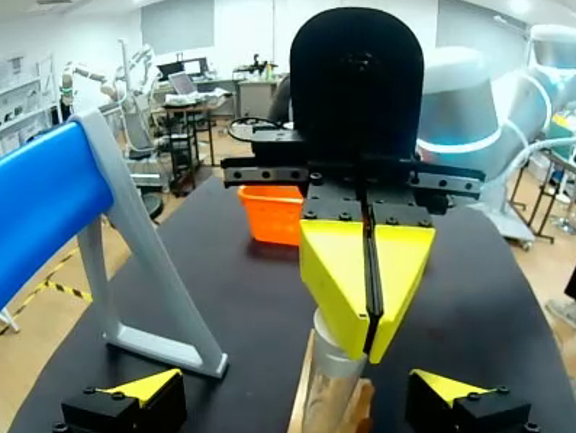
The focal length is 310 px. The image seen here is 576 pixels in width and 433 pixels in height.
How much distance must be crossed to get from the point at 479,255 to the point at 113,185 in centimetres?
56.7

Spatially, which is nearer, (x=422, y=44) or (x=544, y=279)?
(x=544, y=279)

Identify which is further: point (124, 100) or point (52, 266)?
point (124, 100)

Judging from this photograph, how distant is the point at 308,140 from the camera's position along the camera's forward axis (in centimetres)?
15.2

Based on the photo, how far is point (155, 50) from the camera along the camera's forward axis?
16.526 feet

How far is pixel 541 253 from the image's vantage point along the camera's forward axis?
1806 millimetres

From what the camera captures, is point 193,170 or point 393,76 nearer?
point 393,76

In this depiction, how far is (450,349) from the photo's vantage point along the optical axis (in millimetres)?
315

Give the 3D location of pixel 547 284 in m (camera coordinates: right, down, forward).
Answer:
(1.758, 0.376, 1.500)

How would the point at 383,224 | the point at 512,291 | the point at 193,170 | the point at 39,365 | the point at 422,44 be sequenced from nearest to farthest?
the point at 383,224, the point at 512,291, the point at 39,365, the point at 193,170, the point at 422,44

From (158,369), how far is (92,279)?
0.410ft

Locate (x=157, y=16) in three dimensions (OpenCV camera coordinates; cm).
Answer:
(-249.3, -399.3, 469.0)

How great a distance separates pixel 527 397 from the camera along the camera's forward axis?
236 mm

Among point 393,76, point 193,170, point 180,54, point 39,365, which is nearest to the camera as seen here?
point 393,76

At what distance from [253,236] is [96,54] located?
5.63m

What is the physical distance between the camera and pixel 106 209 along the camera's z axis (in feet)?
0.66

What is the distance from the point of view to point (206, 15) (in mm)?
4604

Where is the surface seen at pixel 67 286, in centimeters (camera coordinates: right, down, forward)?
(-135.5, 37.4, 149.9)

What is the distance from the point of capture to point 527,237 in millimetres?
1787

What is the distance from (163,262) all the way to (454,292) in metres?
0.40

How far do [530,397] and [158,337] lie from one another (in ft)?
1.51

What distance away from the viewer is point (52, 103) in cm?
343.2

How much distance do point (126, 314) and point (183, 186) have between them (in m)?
2.30
